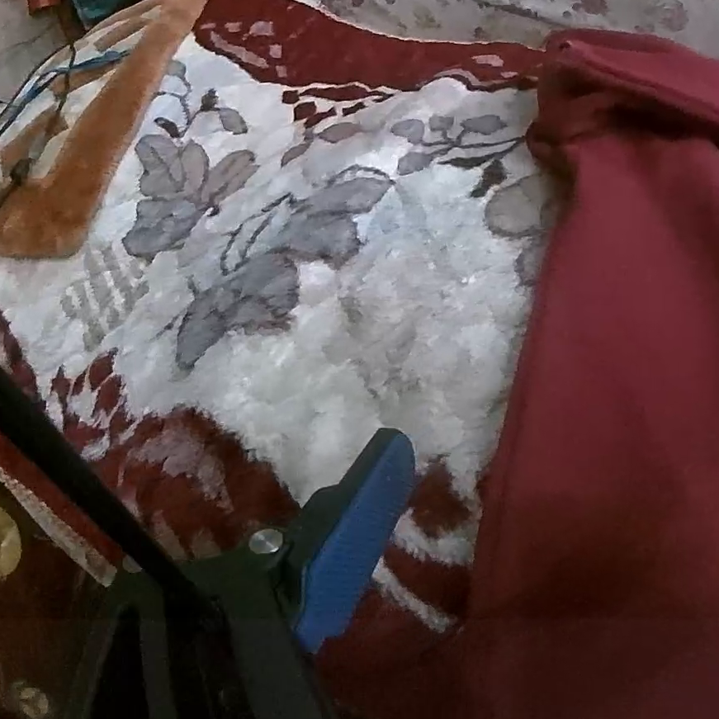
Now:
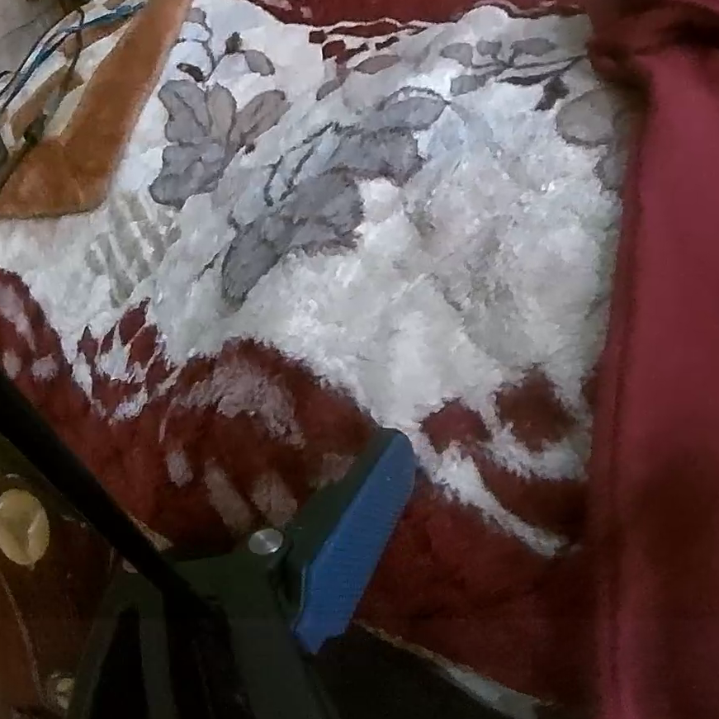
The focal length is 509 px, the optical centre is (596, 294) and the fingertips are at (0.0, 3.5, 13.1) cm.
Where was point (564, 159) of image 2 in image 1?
[486, 252]
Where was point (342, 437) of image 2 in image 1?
[263, 506]
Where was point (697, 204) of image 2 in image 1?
[603, 305]
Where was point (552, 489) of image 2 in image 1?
[443, 572]
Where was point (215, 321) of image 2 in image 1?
[168, 383]
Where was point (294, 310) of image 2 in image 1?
[230, 386]
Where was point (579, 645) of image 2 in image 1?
[463, 715]
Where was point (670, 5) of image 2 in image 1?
[605, 89]
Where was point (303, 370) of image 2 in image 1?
[234, 443]
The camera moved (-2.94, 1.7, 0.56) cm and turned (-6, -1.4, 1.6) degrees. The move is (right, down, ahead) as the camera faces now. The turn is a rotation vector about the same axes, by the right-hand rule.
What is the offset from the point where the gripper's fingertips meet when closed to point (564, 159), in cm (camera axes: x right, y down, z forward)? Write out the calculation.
Same point in image 1: (486, 252)
Lens distortion: small
Without the rotation = (486, 252) rotated by (6, 1.4, -1.6) degrees = (496, 201)
Disparity in x = 496 - 564 = -68 px
Pixels from centre = 496 - 596 = -100 px
Depth = (focal length * move right - pixels from centre * move ahead) / disparity = (509 * (-2.94) - (-100) * 0.56) / (-68) = (-1496.46 - (-56)) / (-68) = -1440.46 / (-68) = 21.2 cm
Right of the camera ~ -1.4 cm
Down from the camera ~ -5.8 cm
From the fingertips = (right, down, depth) - fingertips = (-1.4, -5.8, 21.2) - (0.0, 3.5, 13.1) = (-1.4, -9.3, 8.1) cm
Between the fingers? no
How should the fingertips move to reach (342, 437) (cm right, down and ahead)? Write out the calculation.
Same point in image 1: (263, 506)
Lens distortion: too large to triangulate
Estimated depth ~ 13.8 cm
Right of the camera ~ -7.8 cm
Down from the camera ~ 4.4 cm
From the fingertips = (right, down, depth) - fingertips = (-7.8, 4.4, 13.8) - (0.0, 3.5, 13.1) = (-7.8, 0.9, 0.7) cm
Between the fingers? no
